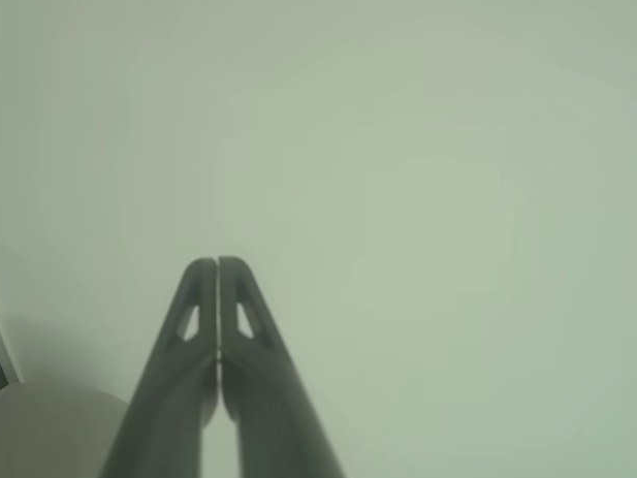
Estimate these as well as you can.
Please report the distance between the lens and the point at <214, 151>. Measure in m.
0.663m
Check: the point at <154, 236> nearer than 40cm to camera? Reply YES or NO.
NO
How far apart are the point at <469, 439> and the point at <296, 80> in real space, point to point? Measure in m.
0.751m
